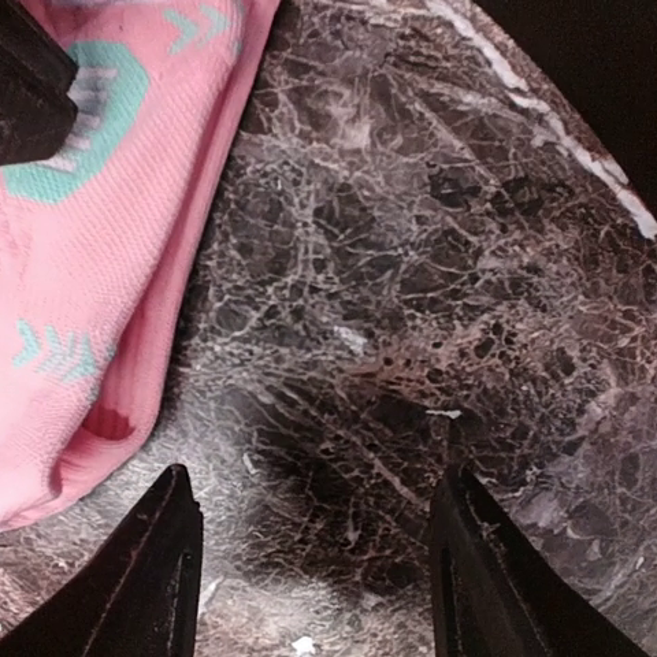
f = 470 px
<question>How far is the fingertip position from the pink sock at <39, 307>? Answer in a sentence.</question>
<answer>The Euclidean distance from the gripper fingertips to the pink sock at <39, 307> is 0.080m.</answer>
